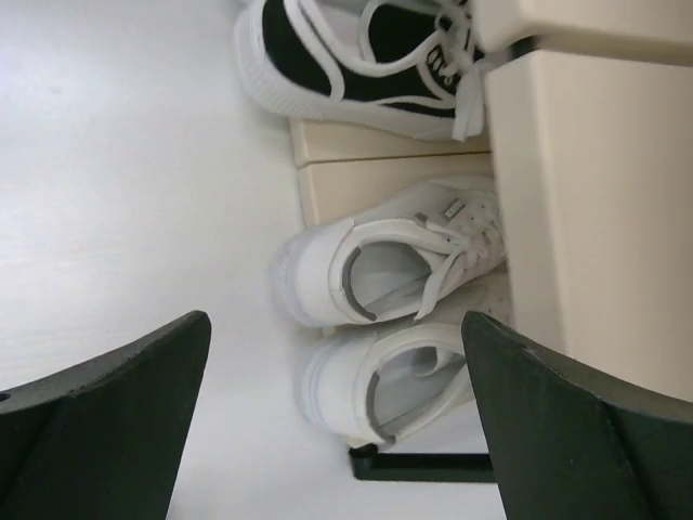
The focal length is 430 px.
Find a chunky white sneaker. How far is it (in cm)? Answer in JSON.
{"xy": [374, 384], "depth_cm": 25.4}
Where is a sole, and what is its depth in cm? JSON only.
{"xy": [279, 96], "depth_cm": 28.1}
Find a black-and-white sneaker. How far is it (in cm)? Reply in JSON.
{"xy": [393, 81], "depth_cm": 28.3}
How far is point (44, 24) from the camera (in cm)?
27.4
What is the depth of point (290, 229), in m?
0.34
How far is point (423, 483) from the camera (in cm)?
39.9
